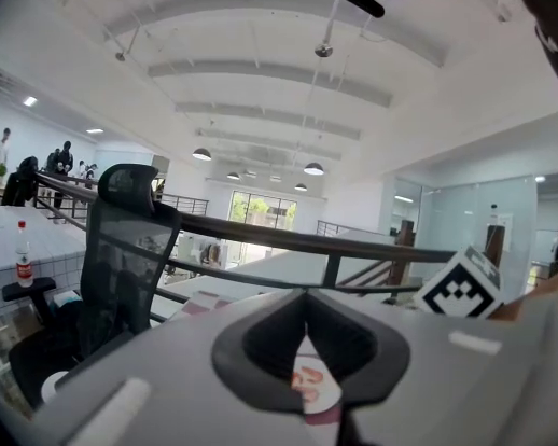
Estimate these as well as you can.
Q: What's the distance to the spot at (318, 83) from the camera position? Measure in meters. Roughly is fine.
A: Somewhere near 2.35m.
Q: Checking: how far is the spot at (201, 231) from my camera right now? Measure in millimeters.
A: Approximately 667mm.
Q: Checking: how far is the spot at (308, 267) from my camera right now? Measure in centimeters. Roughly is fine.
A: Roughly 205cm from the viewpoint.
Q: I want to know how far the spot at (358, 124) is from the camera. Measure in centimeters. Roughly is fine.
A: Estimated at 335cm.
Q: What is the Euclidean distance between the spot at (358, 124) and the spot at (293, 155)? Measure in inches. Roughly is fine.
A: My estimate is 100in.
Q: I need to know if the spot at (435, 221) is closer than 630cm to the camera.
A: yep
